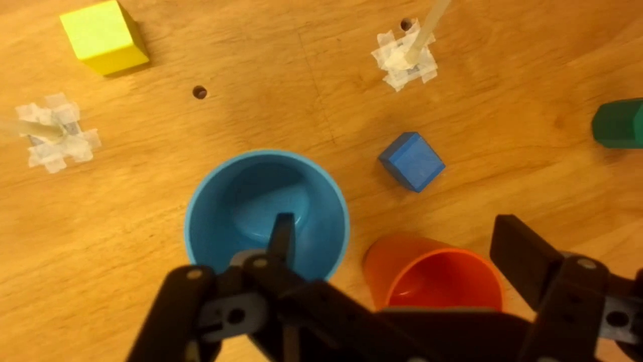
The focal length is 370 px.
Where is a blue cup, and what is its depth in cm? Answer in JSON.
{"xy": [269, 182], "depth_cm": 25.5}
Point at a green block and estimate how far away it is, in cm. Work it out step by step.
Position in the image: (617, 122)
Edge pixels: (617, 100), (617, 148)
Apparent size = 148 - 100 = 48 px
Physical size: about 3.7 cm
Distance = focal length * physical size / apparent size = 370 * 3.7 / 48 = 28.5 cm
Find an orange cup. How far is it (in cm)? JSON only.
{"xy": [423, 273], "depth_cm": 29.8}
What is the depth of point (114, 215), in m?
0.262
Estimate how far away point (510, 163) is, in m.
0.302
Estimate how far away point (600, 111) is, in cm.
30.3
